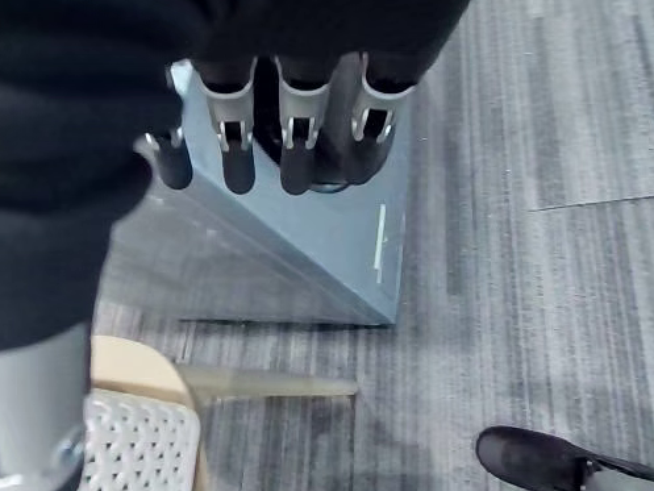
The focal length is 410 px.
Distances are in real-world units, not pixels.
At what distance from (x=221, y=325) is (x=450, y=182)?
49.1 centimetres

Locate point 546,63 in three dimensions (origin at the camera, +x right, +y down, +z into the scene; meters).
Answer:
(0.350, -0.290, 0.721)

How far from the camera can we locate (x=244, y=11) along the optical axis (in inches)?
2.45

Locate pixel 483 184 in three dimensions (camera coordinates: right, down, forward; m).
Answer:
(0.246, -0.094, 0.687)

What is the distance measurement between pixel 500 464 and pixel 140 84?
60.9cm

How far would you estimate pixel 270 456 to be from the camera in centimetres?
66.1

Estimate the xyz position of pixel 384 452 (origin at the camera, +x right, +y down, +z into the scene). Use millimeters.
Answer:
(86, 310, 606)

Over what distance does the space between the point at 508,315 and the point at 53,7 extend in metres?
0.66

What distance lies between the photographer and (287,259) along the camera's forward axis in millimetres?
374

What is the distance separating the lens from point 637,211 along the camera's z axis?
613mm

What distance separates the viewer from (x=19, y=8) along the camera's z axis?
3.9cm

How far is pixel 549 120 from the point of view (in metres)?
0.69

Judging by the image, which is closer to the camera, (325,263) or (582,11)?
(325,263)

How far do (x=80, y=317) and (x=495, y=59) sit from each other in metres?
0.83

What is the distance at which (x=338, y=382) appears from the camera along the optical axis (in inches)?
22.81

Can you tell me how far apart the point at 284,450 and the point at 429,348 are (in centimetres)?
29.0

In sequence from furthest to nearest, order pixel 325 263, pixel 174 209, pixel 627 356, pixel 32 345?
pixel 627 356
pixel 325 263
pixel 174 209
pixel 32 345

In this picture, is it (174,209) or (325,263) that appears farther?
(325,263)

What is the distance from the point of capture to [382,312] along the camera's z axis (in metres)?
0.60

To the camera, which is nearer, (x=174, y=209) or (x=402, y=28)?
(x=402, y=28)

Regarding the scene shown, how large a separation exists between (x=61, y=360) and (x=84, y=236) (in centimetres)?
2.4

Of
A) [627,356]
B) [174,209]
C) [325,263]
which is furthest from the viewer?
[627,356]

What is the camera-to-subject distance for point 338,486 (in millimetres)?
610
